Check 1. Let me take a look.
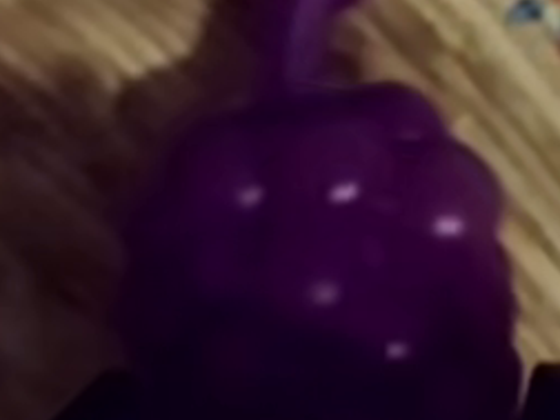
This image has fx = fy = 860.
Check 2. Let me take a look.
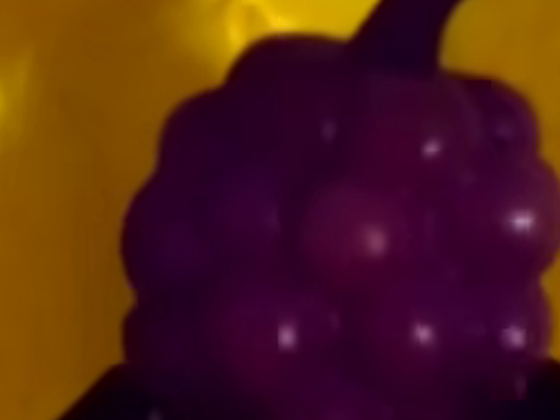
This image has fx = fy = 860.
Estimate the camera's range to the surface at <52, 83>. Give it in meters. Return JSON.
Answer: {"estimate_m": 0.258}
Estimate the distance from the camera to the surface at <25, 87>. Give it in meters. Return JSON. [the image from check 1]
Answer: {"estimate_m": 0.154}
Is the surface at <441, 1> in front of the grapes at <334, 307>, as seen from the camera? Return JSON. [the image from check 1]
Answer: {"estimate": false}
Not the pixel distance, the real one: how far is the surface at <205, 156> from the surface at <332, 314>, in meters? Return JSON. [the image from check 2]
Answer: {"estimate_m": 0.027}
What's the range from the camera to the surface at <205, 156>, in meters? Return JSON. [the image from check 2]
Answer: {"estimate_m": 0.116}
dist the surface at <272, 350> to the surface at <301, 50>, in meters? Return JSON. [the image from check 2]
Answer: {"estimate_m": 0.040}
